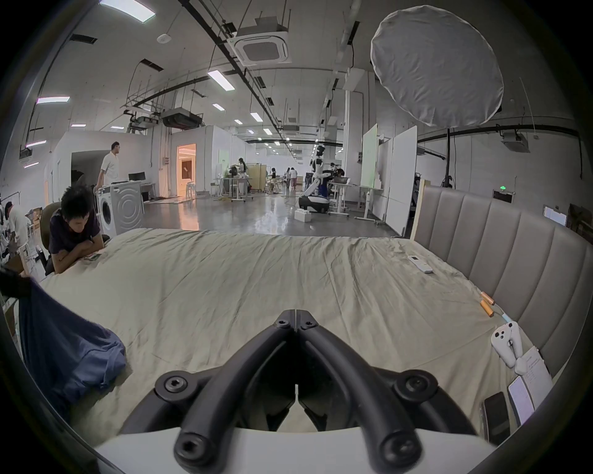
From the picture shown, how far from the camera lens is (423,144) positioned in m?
6.430

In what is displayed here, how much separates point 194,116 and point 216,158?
2.031 meters

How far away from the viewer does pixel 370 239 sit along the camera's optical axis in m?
0.933

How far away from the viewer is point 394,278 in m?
0.544

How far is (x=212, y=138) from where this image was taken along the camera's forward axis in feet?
18.054

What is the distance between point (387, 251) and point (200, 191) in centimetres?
703.0

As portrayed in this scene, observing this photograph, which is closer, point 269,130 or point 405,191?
point 405,191

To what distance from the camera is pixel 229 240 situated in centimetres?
81.7

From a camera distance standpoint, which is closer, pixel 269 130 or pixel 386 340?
pixel 386 340

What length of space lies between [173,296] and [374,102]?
690.2 centimetres

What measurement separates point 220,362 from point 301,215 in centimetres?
299.2

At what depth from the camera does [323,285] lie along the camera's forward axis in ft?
1.669

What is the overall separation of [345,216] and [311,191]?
0.957 metres

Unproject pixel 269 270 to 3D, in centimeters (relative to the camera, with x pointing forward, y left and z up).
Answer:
(58.0, 9.1, -11.2)

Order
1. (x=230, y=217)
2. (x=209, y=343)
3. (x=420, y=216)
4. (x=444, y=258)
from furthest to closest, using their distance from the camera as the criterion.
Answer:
(x=230, y=217), (x=420, y=216), (x=444, y=258), (x=209, y=343)

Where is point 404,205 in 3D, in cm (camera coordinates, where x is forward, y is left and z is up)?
(237.0, -167.3, 49.7)

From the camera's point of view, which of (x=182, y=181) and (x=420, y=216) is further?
(x=182, y=181)

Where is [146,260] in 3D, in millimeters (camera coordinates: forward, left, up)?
(540, 616, -97)

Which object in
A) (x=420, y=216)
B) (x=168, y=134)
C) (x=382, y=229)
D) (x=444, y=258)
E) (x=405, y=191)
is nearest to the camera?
(x=444, y=258)

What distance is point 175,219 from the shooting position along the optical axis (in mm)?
3218

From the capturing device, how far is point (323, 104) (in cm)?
572.3

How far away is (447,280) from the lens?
50.0cm

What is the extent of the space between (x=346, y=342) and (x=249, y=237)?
687 mm
